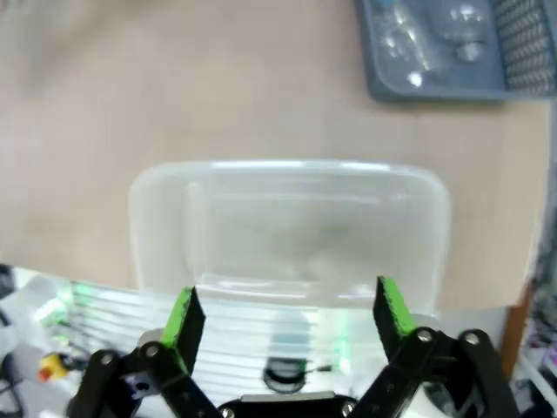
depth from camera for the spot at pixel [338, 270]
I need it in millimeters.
407
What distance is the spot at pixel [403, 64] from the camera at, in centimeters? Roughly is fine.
35
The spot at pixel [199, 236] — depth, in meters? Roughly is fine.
0.42
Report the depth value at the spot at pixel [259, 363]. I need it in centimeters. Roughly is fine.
62
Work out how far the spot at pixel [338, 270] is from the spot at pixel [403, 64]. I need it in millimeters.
280
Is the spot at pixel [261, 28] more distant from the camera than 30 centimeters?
Yes
